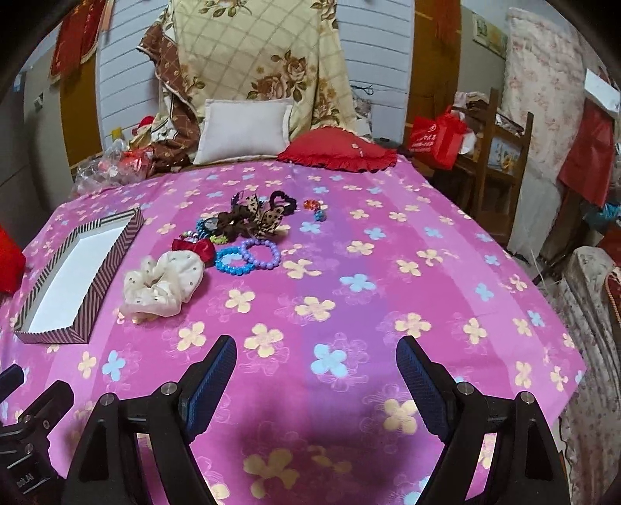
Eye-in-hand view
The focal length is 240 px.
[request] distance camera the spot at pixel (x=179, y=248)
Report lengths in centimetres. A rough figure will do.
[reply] ~32 cm
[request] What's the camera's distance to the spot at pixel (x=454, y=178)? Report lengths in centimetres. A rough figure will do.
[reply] ~100 cm
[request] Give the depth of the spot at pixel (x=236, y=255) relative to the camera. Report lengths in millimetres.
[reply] ~349 mm
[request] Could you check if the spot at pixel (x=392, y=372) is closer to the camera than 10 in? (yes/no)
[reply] yes
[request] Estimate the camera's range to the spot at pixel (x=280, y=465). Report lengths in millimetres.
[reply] ~149 mm
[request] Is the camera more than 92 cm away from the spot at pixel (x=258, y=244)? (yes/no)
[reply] no
